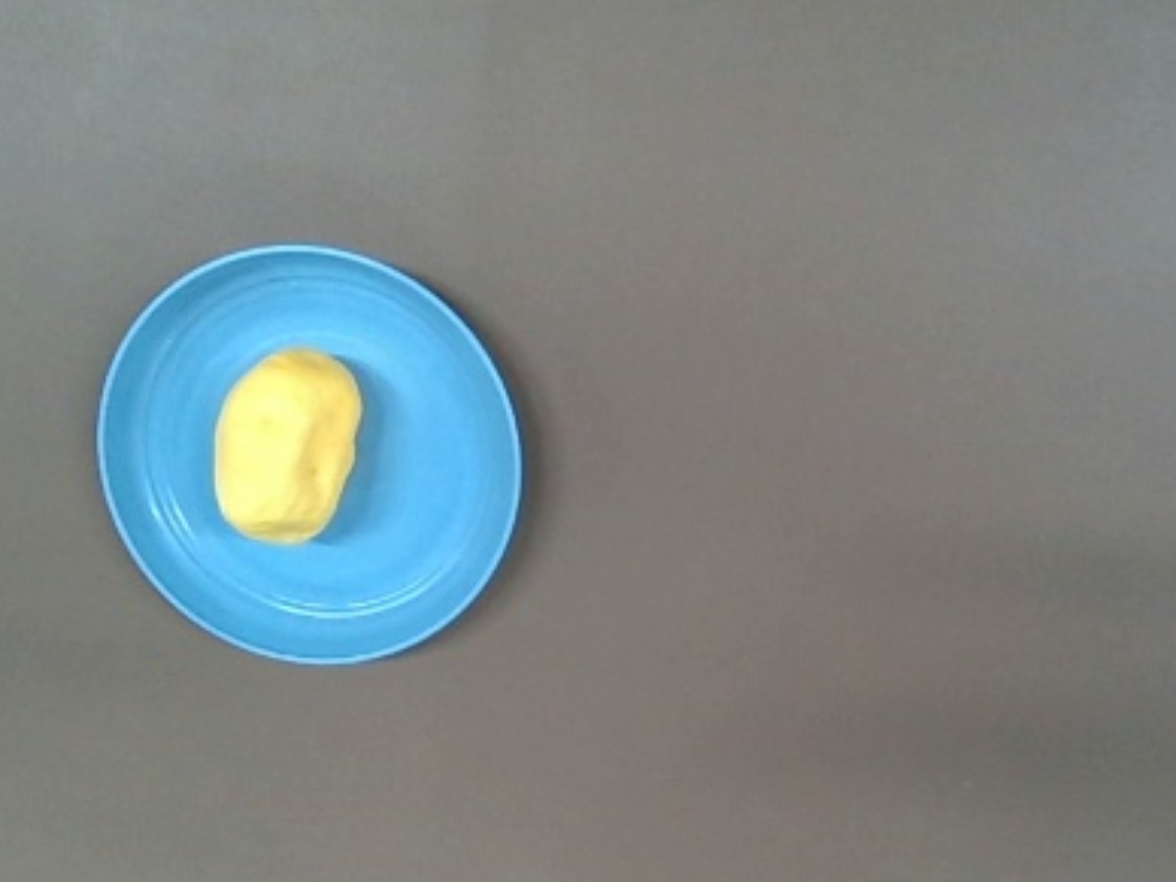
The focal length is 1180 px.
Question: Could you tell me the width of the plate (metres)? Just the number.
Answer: 0.201

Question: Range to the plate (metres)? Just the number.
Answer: 0.578

